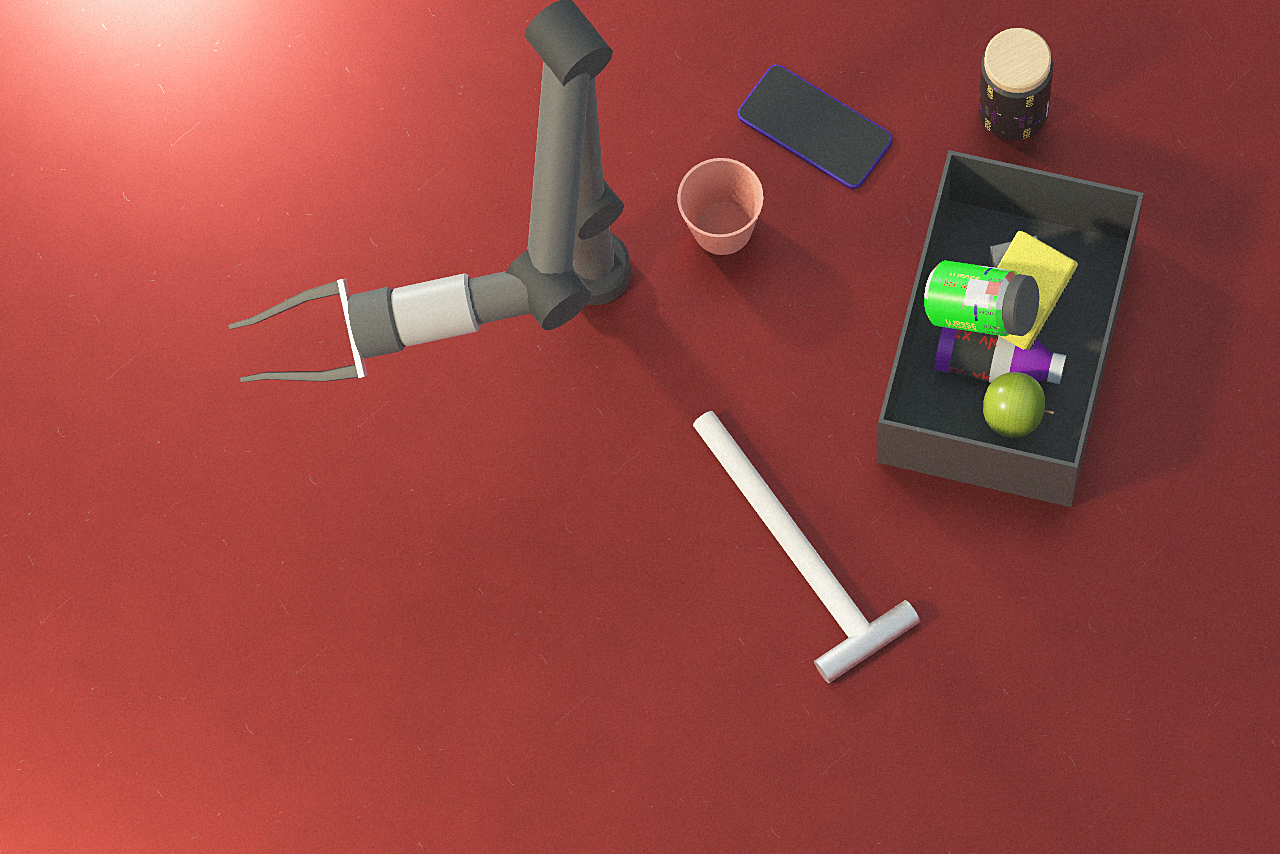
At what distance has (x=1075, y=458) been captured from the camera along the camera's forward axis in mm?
4019

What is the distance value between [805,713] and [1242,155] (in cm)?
74.9

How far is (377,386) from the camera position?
421.0 centimetres

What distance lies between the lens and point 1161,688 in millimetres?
4060

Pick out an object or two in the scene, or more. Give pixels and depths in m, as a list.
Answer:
- jar [981,299]: 4.038 m

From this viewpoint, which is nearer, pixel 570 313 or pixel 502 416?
pixel 570 313

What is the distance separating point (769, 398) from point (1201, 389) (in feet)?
1.436

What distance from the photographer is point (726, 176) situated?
13.826 ft

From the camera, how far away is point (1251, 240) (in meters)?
4.216

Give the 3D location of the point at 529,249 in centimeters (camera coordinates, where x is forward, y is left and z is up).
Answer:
(378.1, 10.2, 16.3)

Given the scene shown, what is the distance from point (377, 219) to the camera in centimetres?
427.3

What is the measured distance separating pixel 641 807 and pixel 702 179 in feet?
2.141

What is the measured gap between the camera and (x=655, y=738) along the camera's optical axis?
13.348 feet

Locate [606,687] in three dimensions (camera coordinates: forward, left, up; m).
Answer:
(4.089, 0.033, -0.259)

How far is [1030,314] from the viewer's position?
13.320 ft

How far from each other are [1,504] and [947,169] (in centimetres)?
101.9

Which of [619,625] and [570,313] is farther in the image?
[619,625]
